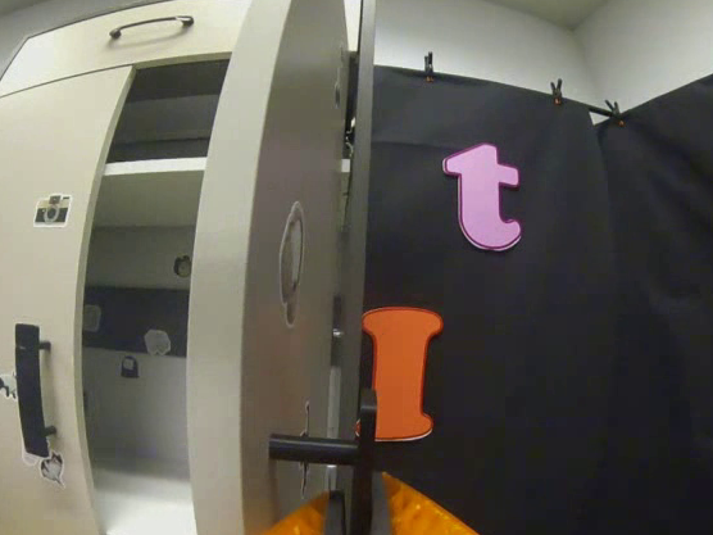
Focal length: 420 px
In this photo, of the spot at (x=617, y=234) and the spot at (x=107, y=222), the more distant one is the spot at (x=617, y=234).
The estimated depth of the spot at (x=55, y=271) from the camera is 329 mm.
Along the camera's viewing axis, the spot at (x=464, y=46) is 1612 mm out.
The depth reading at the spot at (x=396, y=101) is 950 mm.
